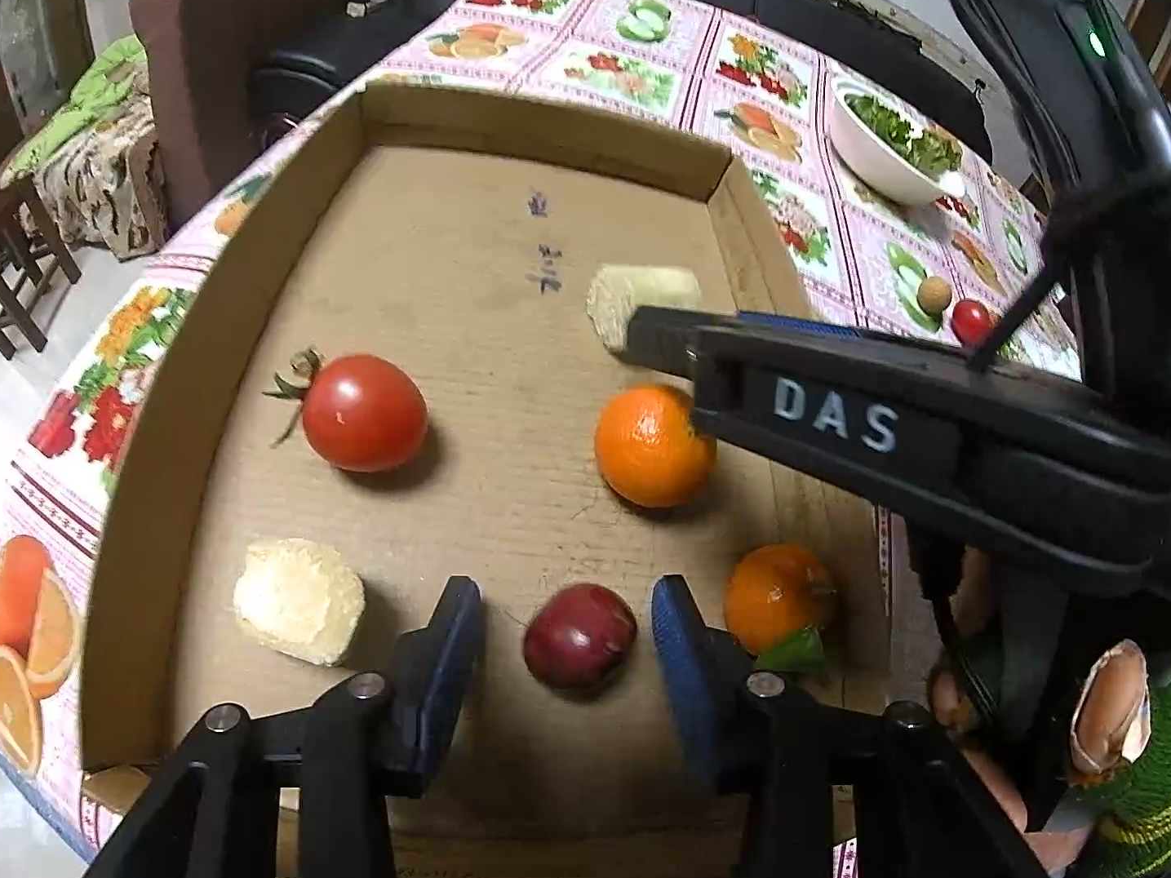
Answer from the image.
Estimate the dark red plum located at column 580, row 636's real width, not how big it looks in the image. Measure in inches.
1.0 in.

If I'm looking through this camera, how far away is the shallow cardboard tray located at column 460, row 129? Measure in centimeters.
21.5 cm.

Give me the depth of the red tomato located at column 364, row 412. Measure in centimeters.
12.0 cm.

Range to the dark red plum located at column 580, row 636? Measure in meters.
0.114 m.

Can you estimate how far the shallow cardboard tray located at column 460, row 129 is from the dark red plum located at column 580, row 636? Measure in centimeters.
24.1 cm.

